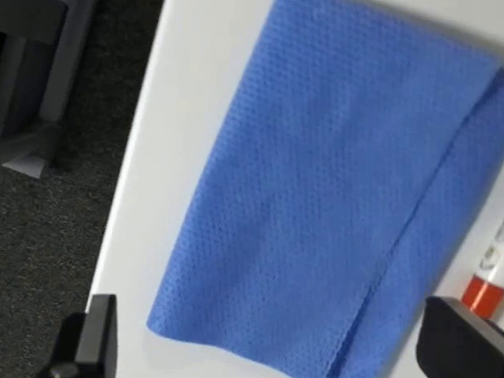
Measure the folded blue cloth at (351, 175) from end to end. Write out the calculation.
Actual size ~ 19.1 cm
Edges: (272, 367), (415, 23)
Size in pixels = sqrt((415 - 272)**2 + (367 - 23)**2) = 373 px
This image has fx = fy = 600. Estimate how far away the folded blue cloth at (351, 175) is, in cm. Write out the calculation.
Distance = focal length * actual size / size in pixels = 600 * 19.1 / 373 = 30.7 cm
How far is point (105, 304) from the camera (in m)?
0.148
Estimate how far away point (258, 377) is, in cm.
35.4
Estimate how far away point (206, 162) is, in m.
0.317
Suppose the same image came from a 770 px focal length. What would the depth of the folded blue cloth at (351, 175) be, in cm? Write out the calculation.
Distance = focal length * actual size / size in pixels = 770 * 19.1 / 373 = 39.4 cm
